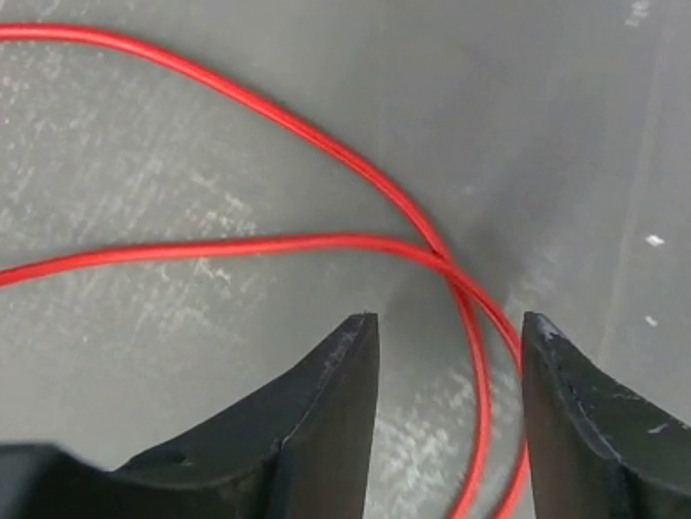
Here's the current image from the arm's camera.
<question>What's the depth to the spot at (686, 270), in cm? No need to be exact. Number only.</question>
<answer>16</answer>
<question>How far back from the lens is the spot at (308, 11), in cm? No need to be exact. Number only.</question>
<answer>15</answer>
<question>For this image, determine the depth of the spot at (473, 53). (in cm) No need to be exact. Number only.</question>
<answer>15</answer>
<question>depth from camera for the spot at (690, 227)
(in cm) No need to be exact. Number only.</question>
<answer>16</answer>
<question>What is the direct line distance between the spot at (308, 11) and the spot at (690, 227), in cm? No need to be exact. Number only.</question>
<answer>10</answer>
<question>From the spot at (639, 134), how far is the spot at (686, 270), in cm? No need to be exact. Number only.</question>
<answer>4</answer>
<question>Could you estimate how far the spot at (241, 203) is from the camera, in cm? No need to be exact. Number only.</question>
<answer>16</answer>
